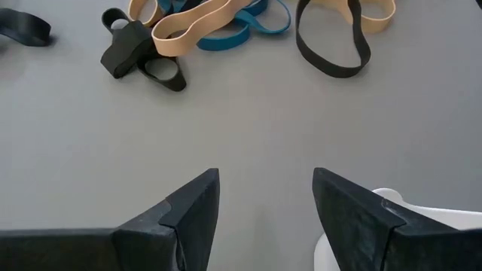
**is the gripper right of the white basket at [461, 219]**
No

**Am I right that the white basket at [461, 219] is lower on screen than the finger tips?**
Yes.

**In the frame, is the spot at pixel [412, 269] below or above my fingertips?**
The spot at pixel [412, 269] appears below the fingertips in the frame.

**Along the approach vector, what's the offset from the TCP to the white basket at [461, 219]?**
Close to 4.0 centimetres.

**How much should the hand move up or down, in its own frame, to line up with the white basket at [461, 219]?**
It's 5.4 centimetres down in the gripper's frame.

